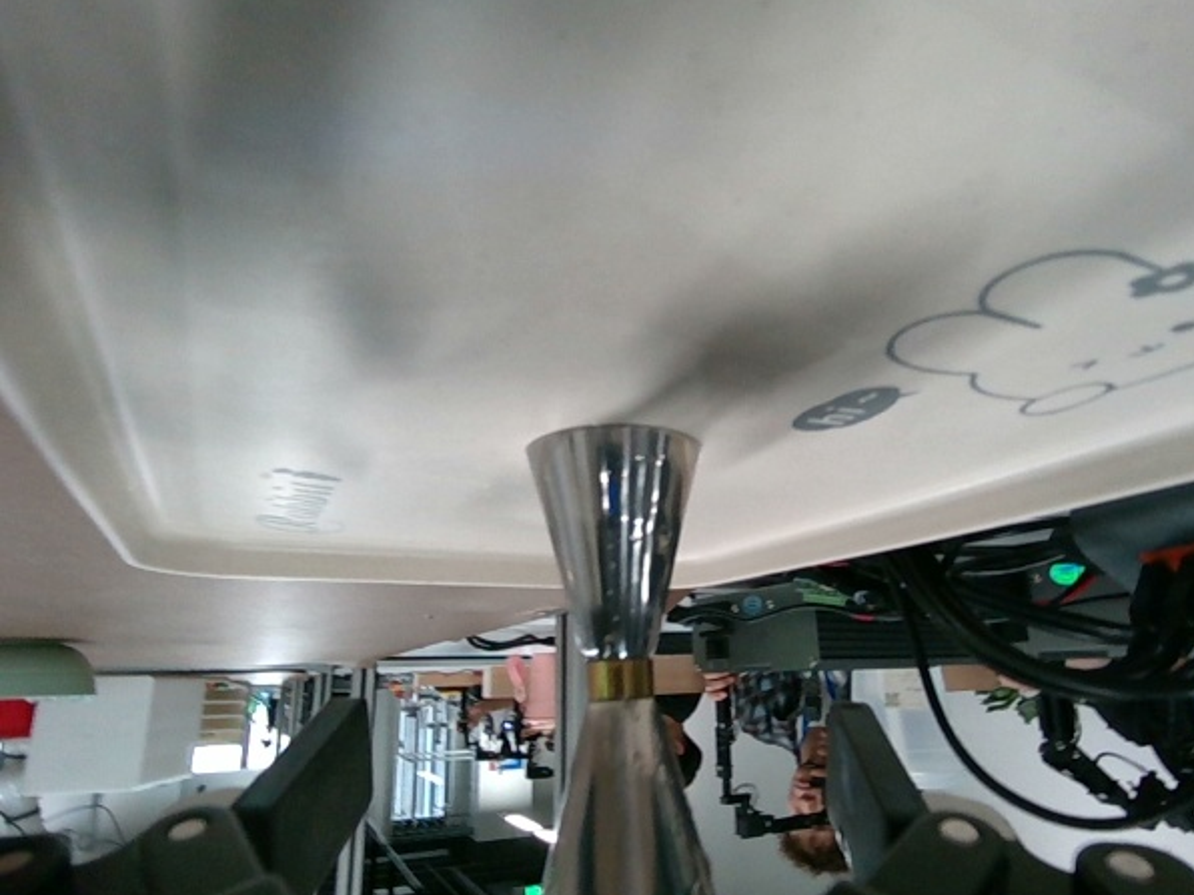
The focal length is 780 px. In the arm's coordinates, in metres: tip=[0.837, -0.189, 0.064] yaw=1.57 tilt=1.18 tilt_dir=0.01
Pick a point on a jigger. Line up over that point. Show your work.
Jigger: at (618, 645)
Going straight down, the gripper lands at: (597, 719)
Error right in the image ≈ 0.005 m
Error up in the image ≈ 0.003 m
Image right, in the arm's axes = (cos(yaw), sin(yaw)) = (cos(1.57), sin(1.57)) = (0.001, 1.000)
Image up, in the arm's axes = (-sin(yaw), cos(yaw)) = (-1.000, 0.001)
Move = error right × image right + error up × image up = 0.005 × (0.001, 1.000) + 0.003 × (-1.000, 0.001) = (-0.003, 0.005) m
Goal = tip + move = (0.837, -0.189) + (-0.003, 0.005) = (0.834, -0.184) m
Length of the move = √((-0.003)² + 0.005²) = 0.006 m
Lined up before moving (within 0.02 m)? 0.006 < 0.02, so yes
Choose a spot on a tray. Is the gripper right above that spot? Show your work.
Tray: at (399, 265)
Going straight down, the gripper lands at: (597, 719)
Error right in the image ≈ -0.019 m
Error up in the image ≈ 0.086 m
Image right, in the arm's axes = (cos(yaw), sin(yaw)) = (cos(1.57), sin(1.57)) = (0.001, 1.000)
Image up, in the arm's axes = (-sin(yaw), cos(yaw)) = (-1.000, 0.001)
Move = error right × image right + error up × image up = -0.019 × (0.001, 1.000) + 0.086 × (-1.000, 0.001) = (-0.086, -0.019) m
Goal = tip + move = (0.837, -0.189) + (-0.086, -0.019) = (0.751, -0.208) m
Length of the move = √((-0.086)² + (-0.019)²) = 0.088 m
Lined up (within 0.02 m)? 0.088 ≥ 0.02, so no
